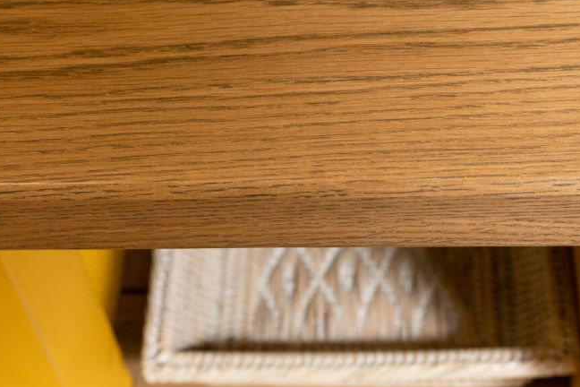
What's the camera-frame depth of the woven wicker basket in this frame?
It's roughly 46.4 in from the lens.
